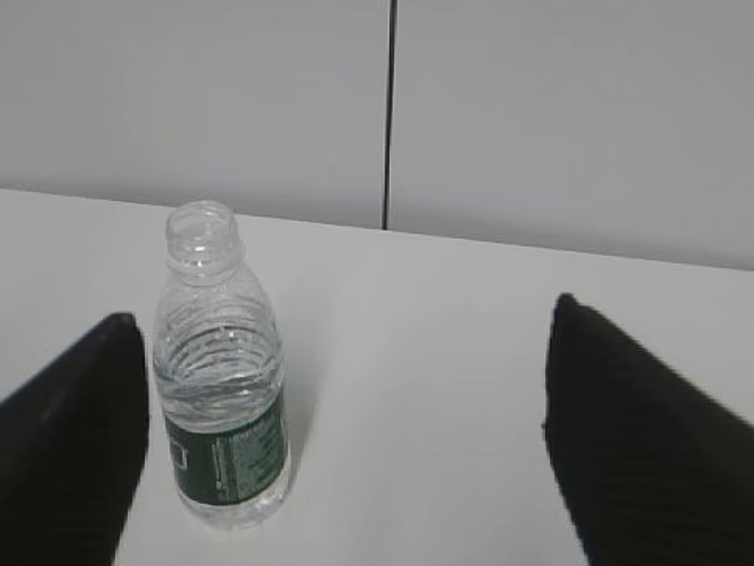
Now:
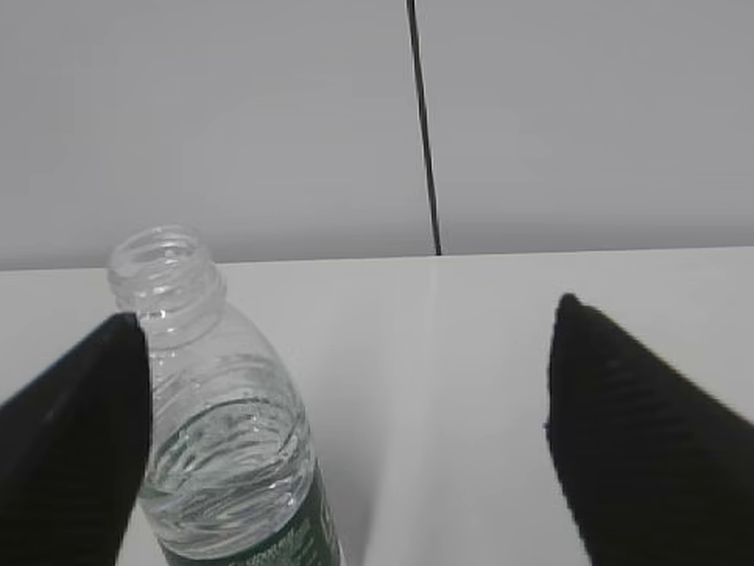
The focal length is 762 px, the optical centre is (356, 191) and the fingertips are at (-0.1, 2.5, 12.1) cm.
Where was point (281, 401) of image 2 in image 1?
[266, 333]
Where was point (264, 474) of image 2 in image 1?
[248, 381]
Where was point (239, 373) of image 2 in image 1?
[240, 308]
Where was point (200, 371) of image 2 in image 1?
[213, 303]
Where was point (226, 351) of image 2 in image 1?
[235, 293]
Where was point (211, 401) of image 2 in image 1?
[217, 323]
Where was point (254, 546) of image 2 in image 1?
[236, 428]
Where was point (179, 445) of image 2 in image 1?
[188, 349]
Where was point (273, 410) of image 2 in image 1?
[259, 339]
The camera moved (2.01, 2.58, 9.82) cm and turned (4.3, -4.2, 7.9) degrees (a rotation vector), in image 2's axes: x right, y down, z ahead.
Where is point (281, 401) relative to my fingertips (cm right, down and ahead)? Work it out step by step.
Match in image 1: (266, 333)
Lens distortion: small
Without the rotation = (266, 333) rotated by (-4.3, 4.2, -7.9) degrees = (346, 399)
Parallax in x = 346 - 281 = 65 px
Pixels from centre = 346 - 356 = -10 px
Depth = (focal length × move right - pixels from centre × move ahead) / parallax = (762 × 2.01 - (-10) × 9.82) / 65 = (1531.62 - (-98.2)) / 65 = 1629.82 / 65 = 25.1 cm
Right of the camera = (x - centre x) × depth / focal length = (281 - 356) × 25.1 / 762 = -2.5 cm
Down from the camera = (y - centre y) × depth / focal length = (401 - 191) × 25.1 / 762 = 6.9 cm
Offset = (right, down, depth) - fingertips = (-2.5, 6.9, 25.1) - (-0.1, 2.5, 12.1) = (-2.4, 4.4, 13.0) cm
Is that point where the fingertips would close? no
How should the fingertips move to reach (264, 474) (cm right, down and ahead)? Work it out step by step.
Match in image 1: (248, 381)
Lens distortion: small
Without the rotation = (248, 381) rotated by (-4.3, 4.2, -7.9) degrees = (334, 451)
Parallax in x = 334 - 264 = 70 px
Pixels from centre = 334 - 356 = -22 px
Depth = (focal length × move right - pixels from centre × move ahead) / parallax = (762 × 2.01 - (-22) × 9.82) / 70 = (1531.62 - (-216.04)) / 70 = 1747.66 / 70 = 25.0 cm
Right of the camera = (x - centre x) × depth / focal length = (264 - 356) × 25.0 / 762 = -3.0 cm
Down from the camera = (y - centre y) × depth / focal length = (474 - 191) × 25.0 / 762 = 9.3 cm
Offset = (right, down, depth) - fingertips = (-3.0, 9.3, 25.0) - (-0.1, 2.5, 12.1) = (-2.9, 6.8, 12.9) cm
Is that point where the fingertips would close? no
